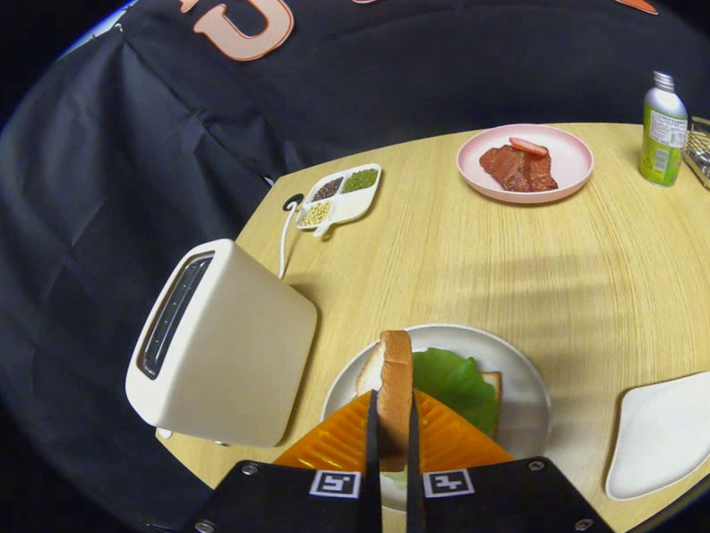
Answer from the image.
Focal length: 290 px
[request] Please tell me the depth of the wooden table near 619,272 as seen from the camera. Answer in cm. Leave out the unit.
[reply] 20.9
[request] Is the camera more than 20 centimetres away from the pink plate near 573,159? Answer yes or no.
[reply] yes
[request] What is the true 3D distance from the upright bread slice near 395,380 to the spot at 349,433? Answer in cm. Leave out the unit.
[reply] 3.9
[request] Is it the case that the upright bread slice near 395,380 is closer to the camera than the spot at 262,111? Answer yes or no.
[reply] yes
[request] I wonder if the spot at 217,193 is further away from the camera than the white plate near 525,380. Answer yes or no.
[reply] yes
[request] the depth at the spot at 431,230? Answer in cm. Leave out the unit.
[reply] 37.3
